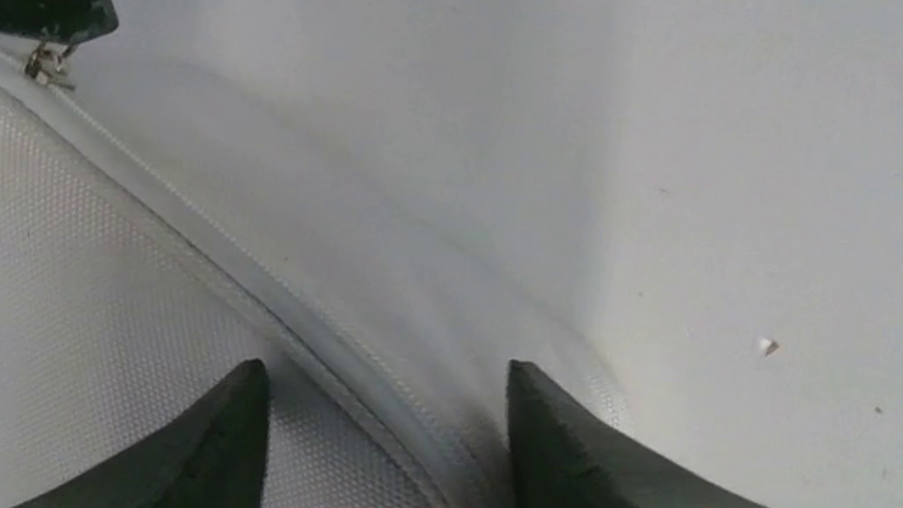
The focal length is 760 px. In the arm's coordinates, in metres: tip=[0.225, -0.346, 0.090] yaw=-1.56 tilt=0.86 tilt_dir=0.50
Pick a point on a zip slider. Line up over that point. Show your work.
Zip slider: pixel (46, 67)
Going straight down, the gripper lands at: (388, 378)
Offset right in the image ≈ -0.085 m
Offset up in the image ≈ 0.065 m
Image right, in the arm's axes = (cos(yaw), sin(yaw)) = (cos(-1.56), sin(-1.56)) = (0.011, -1.000)
Image up, in the arm's axes = (-sin(yaw), cos(yaw)) = (1.000, 0.011)
Move = offset right × image right + offset up × image up = -0.085 × (0.011, -1.000) + 0.065 × (1.000, 0.011) = (0.064, 0.086) m
Target = tip + move = (0.225, -0.346) + (0.064, 0.086) = (0.289, -0.260) m
Length of the move = √(0.064² + 0.086²) = 0.107 m
Lined up to begin with (within 0.02 m)? 0.107 ≥ 0.02, so no
